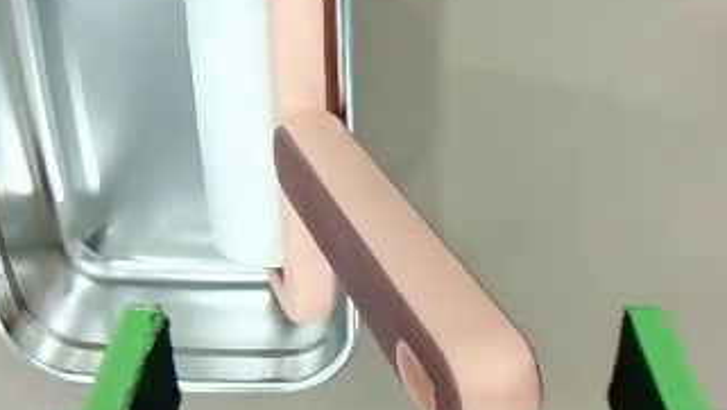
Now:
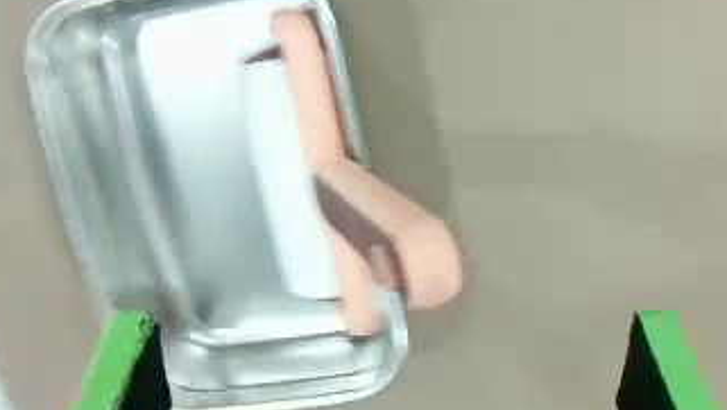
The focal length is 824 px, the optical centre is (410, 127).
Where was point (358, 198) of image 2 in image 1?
[372, 224]
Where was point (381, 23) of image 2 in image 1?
out of view
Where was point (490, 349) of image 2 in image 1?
hidden
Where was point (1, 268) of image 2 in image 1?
out of view
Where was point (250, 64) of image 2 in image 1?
out of view
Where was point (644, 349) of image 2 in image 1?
on the gripper
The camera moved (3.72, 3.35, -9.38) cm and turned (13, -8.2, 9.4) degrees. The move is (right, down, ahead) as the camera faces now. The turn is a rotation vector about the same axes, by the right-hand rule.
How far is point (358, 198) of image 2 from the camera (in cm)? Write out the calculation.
In image 1: (372, 224)
Lens distortion: small
With the camera's turn undone = (372, 224) rotated by (-13, 8.2, -9.4) degrees = (525, 418)
Disparity in y = 418 - 198 = 220 px
Pixels from centre = 418 - 127 = 291 px
Depth = (focal length * move down - pixels from centre * move ahead) / disparity = (824 * 3.35 - 291 * (-9.38)) / 220 = (2760.4 - (-2729.58)) / 220 = 5489.98 / 220 = 25.0 cm
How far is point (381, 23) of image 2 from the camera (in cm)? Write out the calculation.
In image 1: out of view, so can't triangulate
Depth: about 35.1 cm
